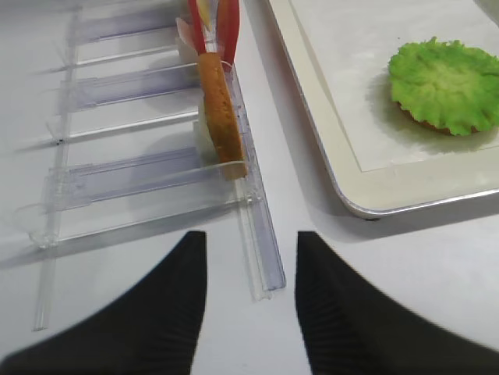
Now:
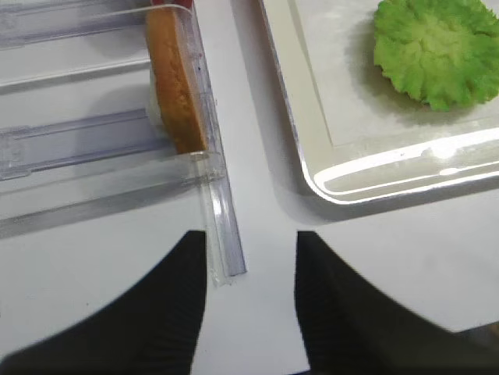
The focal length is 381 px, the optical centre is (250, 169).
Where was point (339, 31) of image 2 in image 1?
[359, 83]
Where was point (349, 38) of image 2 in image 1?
[369, 88]
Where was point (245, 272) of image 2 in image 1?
[283, 286]
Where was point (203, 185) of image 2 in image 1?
[241, 208]
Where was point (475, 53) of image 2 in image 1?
[486, 89]
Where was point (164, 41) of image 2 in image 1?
[212, 69]
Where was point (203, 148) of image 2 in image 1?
[241, 159]
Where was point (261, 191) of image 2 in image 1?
[296, 212]
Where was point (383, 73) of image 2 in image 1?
[402, 107]
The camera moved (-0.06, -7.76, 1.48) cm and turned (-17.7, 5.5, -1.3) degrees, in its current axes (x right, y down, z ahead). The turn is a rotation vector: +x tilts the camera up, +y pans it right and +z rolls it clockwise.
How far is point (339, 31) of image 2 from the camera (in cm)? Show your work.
Match in image 1: (359, 83)
Lens distortion: small
With the camera's turn undone = (359, 83) rotated by (17.7, -5.5, 1.3) degrees = (335, -48)
Parallax in y = -48 - 31 = -79 px
Pixels from centre = -48 - 169 = -217 px
Depth = (focal length · move down - pixels from centre · move ahead) / parallax = (381 · (-7.76) - (-217) · 1.48) / (-79) = (-2956.56 - (-321.16)) / (-79) = -2635.4 / (-79) = 33.4 cm
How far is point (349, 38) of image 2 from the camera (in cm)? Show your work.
Match in image 1: (369, 88)
Lens distortion: small
With the camera's turn undone = (369, 88) rotated by (17.7, -5.5, 1.3) degrees = (345, -41)
Parallax in y = -41 - 38 = -79 px
Pixels from centre = -41 - 169 = -210 px
Depth = (focal length · move down - pixels from centre · move ahead) / parallax = (381 · (-7.76) - (-210) · 1.48) / (-79) = (-2956.56 - (-310.8)) / (-79) = -2645.76 / (-79) = 33.5 cm
